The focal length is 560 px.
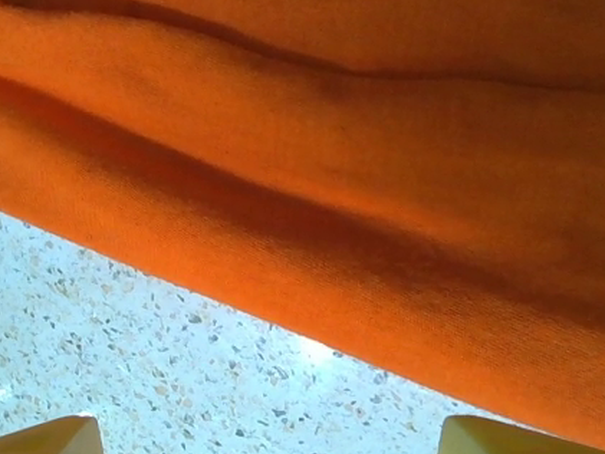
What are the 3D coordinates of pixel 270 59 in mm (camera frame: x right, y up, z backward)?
(-8, 40, -135)

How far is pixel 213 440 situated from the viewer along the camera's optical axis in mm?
180

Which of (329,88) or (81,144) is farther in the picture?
(81,144)

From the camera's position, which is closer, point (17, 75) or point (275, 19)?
point (275, 19)

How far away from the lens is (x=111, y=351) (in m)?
0.19

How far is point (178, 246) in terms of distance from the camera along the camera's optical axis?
5.86 inches

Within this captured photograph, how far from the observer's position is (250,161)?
0.472 feet

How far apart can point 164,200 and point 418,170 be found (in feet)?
0.21

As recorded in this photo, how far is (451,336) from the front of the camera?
131mm

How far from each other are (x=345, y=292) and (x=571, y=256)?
1.94 inches

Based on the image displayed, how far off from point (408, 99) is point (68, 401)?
16.4 centimetres

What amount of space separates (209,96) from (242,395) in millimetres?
90

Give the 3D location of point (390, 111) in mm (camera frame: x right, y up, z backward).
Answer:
(20, 26, -129)

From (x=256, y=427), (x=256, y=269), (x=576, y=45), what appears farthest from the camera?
(x=256, y=427)

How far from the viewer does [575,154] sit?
0.12m

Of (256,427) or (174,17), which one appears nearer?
(174,17)

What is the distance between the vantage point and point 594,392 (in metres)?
0.12

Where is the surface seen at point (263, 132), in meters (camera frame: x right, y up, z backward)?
(-0.010, 0.023, -0.140)

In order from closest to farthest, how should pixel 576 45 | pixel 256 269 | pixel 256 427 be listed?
pixel 576 45, pixel 256 269, pixel 256 427

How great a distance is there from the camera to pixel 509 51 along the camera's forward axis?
117mm

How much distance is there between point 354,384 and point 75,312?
0.10m

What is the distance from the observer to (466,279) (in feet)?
0.43

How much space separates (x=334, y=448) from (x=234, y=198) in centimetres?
7.9
